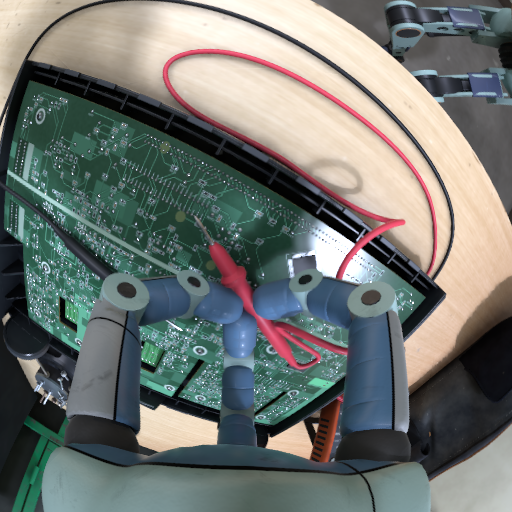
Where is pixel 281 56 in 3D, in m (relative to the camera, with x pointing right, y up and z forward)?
(0.015, 0.118, 0.107)

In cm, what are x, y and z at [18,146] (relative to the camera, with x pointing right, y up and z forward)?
(-16.7, 7.7, 9.6)

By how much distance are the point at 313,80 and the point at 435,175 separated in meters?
0.110

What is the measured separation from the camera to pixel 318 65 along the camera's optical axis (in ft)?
0.357

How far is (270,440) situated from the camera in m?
0.317

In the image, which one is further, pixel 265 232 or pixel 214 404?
pixel 214 404

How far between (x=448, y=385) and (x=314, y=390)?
0.699ft

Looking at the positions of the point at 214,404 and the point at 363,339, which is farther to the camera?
the point at 214,404

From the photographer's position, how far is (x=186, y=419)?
280 mm

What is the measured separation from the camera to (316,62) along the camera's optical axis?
10.8 centimetres

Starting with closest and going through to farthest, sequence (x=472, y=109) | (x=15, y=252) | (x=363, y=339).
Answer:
(x=363, y=339), (x=15, y=252), (x=472, y=109)

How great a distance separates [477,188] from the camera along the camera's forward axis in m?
0.138

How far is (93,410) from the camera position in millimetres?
36

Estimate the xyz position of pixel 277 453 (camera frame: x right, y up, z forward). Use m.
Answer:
(0.003, -0.029, 0.027)

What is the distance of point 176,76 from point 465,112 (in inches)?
52.35

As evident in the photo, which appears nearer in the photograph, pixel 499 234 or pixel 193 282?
pixel 193 282

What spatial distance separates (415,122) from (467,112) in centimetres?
122.6

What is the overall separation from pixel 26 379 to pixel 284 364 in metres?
0.531

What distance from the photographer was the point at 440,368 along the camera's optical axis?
247 millimetres

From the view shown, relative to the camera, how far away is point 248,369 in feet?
0.383

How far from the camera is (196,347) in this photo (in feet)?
0.553

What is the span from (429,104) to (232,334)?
0.198 metres

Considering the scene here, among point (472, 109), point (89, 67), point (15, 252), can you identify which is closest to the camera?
point (89, 67)
